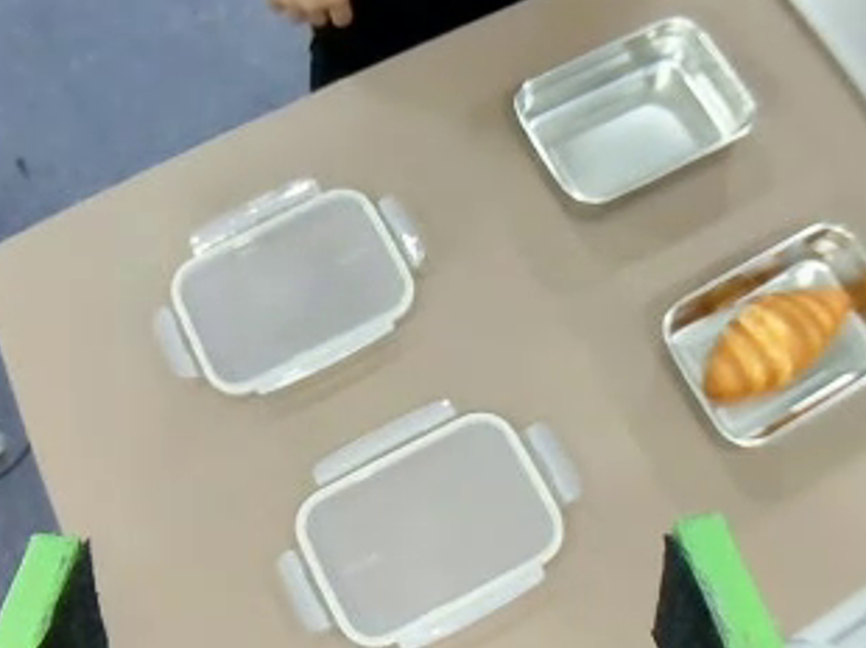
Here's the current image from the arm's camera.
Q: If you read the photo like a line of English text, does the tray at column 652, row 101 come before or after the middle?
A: after
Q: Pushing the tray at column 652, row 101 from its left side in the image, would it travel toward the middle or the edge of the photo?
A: the edge
